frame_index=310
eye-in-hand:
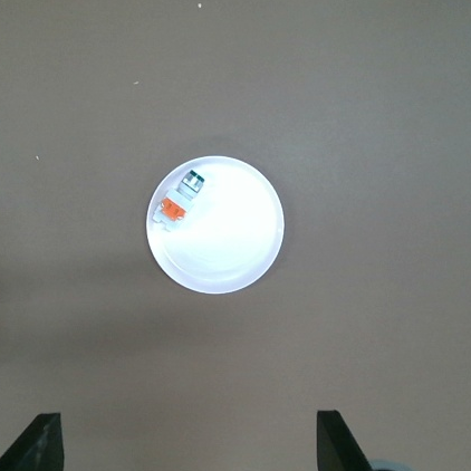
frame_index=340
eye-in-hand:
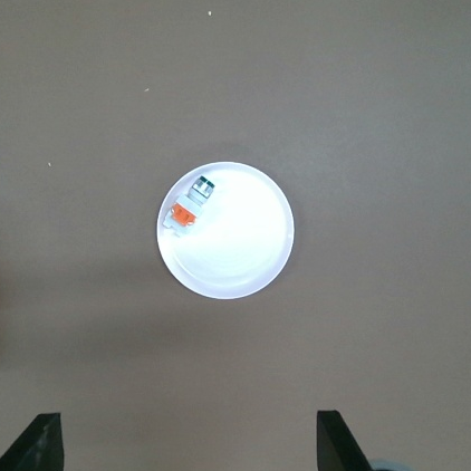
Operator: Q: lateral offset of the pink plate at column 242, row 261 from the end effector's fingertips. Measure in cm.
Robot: right: 5.0 centimetres
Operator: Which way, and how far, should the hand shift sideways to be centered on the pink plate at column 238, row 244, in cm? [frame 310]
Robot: right: 4.3 centimetres
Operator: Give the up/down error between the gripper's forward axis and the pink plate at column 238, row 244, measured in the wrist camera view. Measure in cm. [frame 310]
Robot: up: 3.4 centimetres
